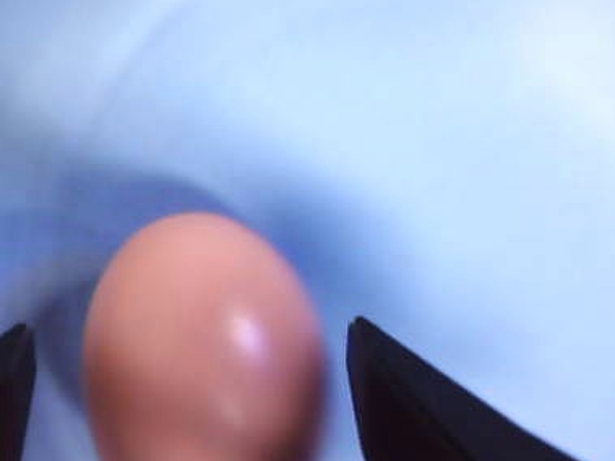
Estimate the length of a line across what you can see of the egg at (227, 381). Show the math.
Actual size ≈ 4.1 cm
Opposite edges: (85, 381), (323, 381)
Size in pixels = 323 - 85 = 238 px
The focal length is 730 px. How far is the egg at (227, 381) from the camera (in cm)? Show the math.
Distance = focal length × actual size / size in pixels = 730 × 4.1 / 238 = 12.6 cm
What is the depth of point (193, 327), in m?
0.122
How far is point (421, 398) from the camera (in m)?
0.096
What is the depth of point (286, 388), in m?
0.121
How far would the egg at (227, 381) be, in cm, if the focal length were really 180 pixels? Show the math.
Distance = focal length × actual size / size in pixels = 180 × 4.1 / 238 = 3.1 cm
